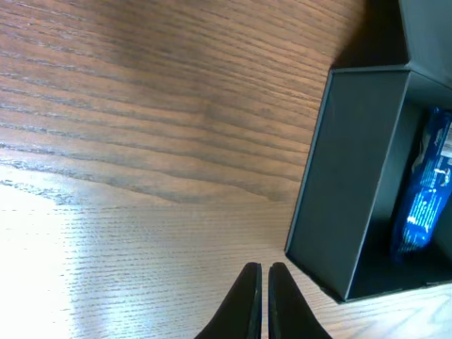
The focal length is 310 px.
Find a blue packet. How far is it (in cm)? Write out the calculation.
Pixel: (435, 168)
Edge pixels: (410, 180), (450, 193)
Size in pixels = sqrt((450 - 410)^2 + (193 - 180)^2) = 42 px
Real size: about 4.6 cm
Distance = focal length * real size / size in pixels = 310 * 4.6 / 42 = 34.0 cm
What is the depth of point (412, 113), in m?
0.343
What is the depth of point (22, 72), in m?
0.171
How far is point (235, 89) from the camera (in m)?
0.235
